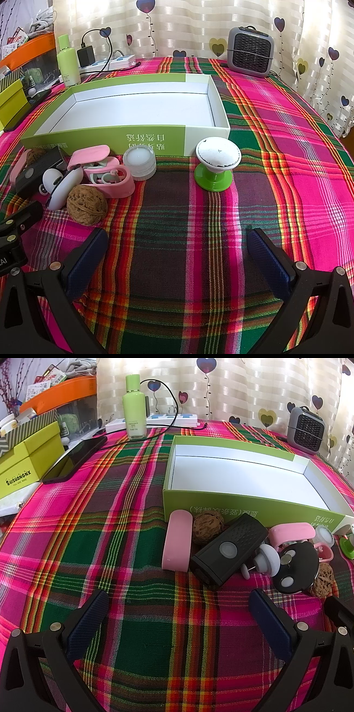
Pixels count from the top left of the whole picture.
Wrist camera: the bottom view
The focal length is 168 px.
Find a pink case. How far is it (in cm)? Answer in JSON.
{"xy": [177, 540], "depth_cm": 11.5}
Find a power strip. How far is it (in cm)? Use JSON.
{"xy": [151, 422], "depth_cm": 34.8}
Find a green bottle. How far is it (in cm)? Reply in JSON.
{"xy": [135, 407], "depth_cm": 24.6}
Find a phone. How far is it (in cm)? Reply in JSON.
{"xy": [75, 460], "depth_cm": 23.8}
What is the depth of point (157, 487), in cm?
18.4
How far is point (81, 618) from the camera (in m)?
0.070
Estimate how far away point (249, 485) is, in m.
0.191
